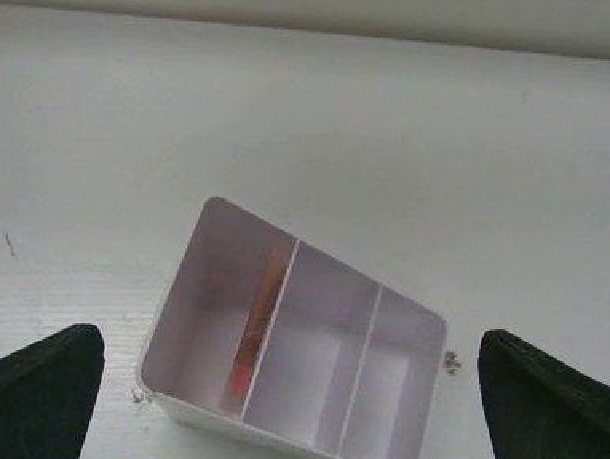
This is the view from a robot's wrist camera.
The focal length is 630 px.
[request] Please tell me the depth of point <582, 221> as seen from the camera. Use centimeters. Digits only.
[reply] 46.7
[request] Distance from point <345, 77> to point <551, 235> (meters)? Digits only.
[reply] 0.195
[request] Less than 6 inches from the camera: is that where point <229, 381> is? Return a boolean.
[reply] false
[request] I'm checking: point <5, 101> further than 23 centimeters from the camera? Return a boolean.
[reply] true
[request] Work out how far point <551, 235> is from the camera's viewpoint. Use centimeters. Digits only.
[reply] 45.8
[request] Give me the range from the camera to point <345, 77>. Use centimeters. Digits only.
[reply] 48.5
